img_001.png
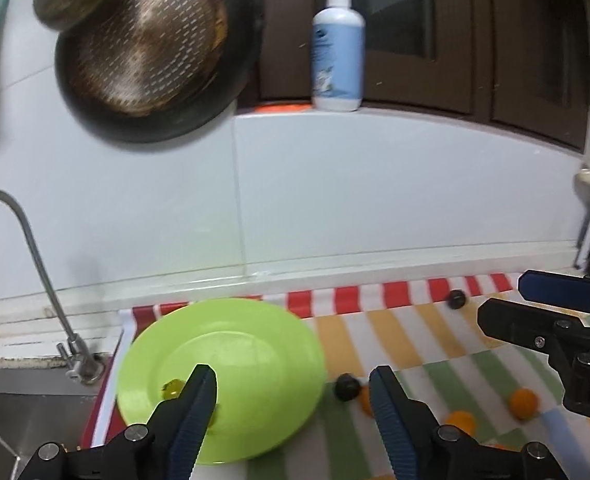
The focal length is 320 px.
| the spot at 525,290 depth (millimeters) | 150 |
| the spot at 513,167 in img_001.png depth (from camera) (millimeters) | 413 |
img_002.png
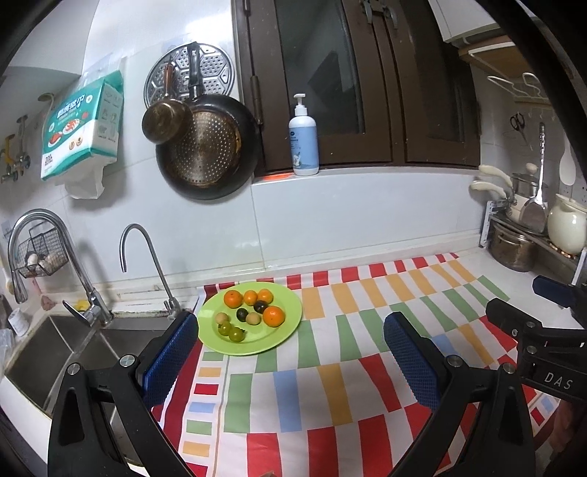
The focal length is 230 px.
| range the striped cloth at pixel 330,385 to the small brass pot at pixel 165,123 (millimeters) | 503 |
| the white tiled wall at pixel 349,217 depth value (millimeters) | 514 |
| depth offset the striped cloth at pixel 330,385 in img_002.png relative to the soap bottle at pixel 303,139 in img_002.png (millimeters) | -149 |
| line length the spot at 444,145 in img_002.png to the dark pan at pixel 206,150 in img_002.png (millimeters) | 654 |
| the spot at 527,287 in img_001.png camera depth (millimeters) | 149 |
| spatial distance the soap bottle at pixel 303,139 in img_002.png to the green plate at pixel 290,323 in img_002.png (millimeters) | 369 |
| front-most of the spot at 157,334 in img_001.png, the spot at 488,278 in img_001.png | spot at 157,334 in img_001.png |
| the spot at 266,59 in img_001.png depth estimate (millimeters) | 365 |
